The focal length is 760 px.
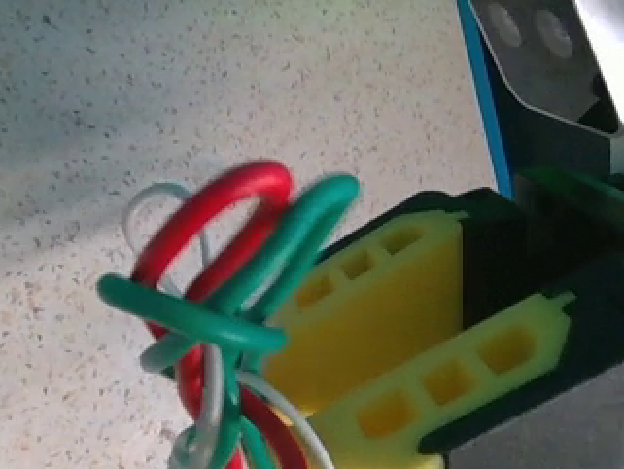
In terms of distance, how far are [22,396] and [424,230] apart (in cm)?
15.7

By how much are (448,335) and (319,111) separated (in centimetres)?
26.4

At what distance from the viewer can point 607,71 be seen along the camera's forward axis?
0.13 meters

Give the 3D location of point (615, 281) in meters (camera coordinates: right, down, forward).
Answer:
(0.052, 0.008, 0.132)

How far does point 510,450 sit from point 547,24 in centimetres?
7.4

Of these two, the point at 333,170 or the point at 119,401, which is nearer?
the point at 119,401

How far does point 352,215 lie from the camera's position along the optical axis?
0.44 meters

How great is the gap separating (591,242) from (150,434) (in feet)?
0.66

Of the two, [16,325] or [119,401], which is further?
[119,401]

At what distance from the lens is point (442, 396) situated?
0.13 metres

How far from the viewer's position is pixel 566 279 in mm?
136

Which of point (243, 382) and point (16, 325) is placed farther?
point (16, 325)

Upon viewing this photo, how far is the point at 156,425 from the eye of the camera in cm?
29.9

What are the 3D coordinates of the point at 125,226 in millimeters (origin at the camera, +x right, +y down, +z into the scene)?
(-73, -3, 291)

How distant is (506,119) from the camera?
653 mm

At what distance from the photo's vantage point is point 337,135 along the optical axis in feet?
1.42

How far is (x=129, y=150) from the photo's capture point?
30.5cm
